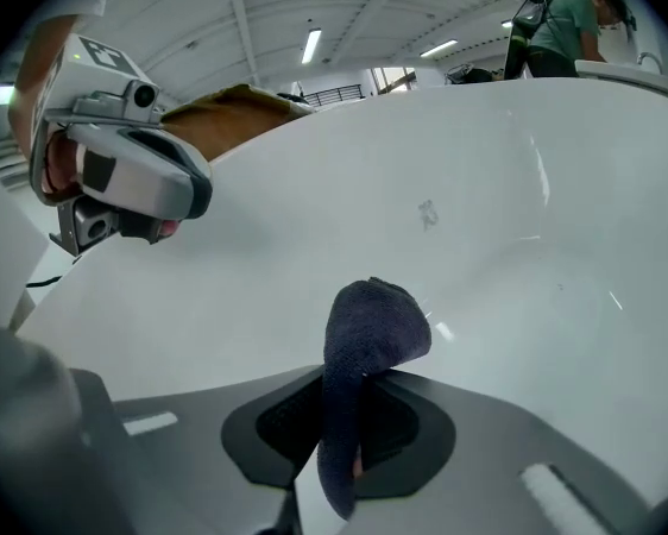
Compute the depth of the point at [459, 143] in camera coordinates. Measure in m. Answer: 0.303 meters
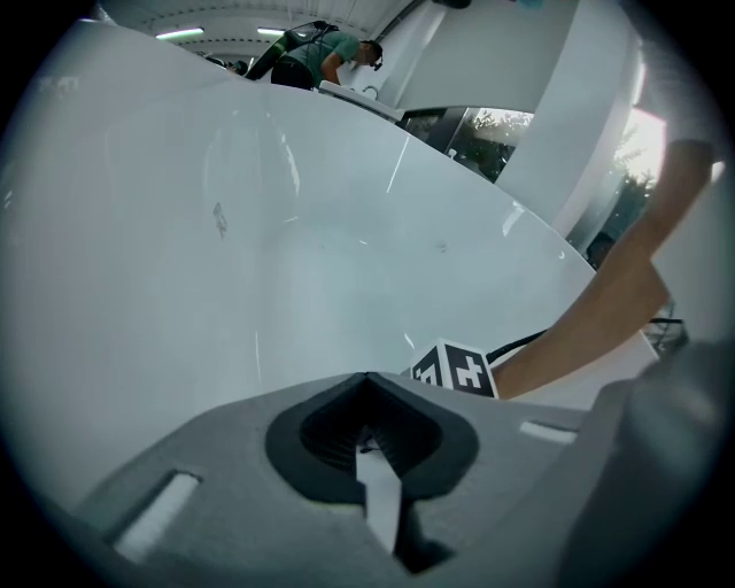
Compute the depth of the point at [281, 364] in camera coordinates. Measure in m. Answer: 0.301 meters
